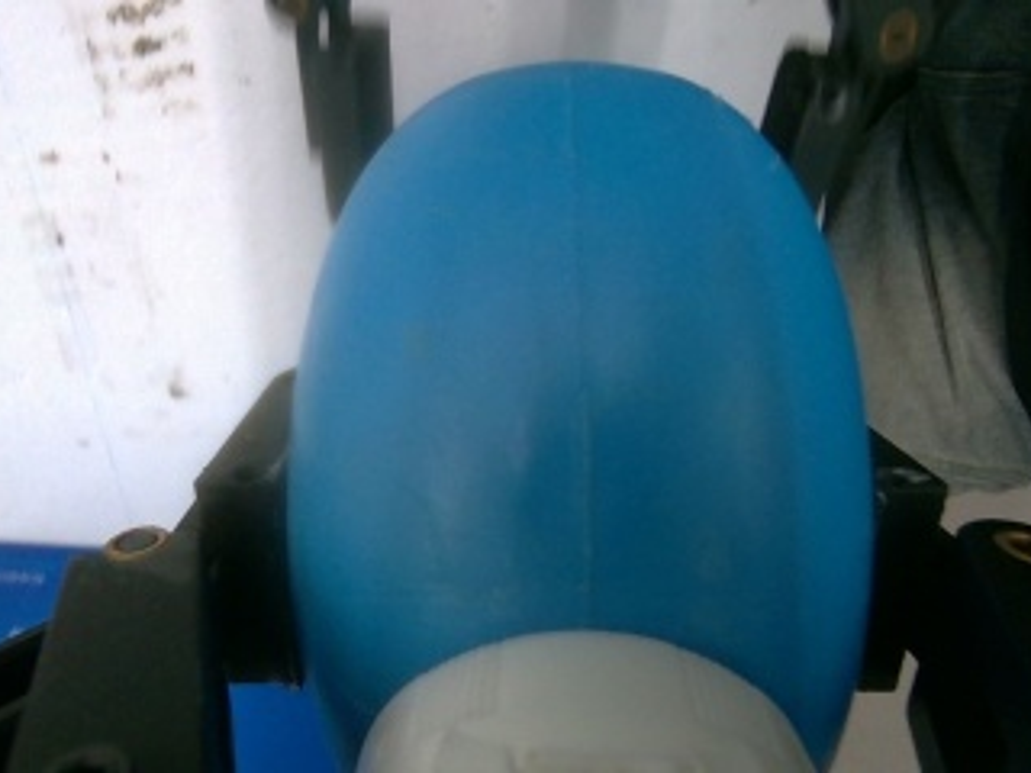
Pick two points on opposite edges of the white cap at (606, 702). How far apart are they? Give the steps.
Real size ~ 3.3 cm
Endpoints: (391, 702), (771, 702)
Size in the image = 771 - 391 = 380 px
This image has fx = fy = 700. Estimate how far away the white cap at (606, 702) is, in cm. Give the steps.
Depth = focal length * real size / size in the image = 700 * 3.3 / 380 = 6.1 cm
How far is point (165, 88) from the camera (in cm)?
25.4
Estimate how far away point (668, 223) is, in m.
0.071
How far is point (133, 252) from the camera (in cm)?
28.1
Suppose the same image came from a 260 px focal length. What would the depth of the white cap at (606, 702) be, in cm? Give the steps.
Depth = focal length * real size / size in the image = 260 * 3.3 / 380 = 2.3 cm
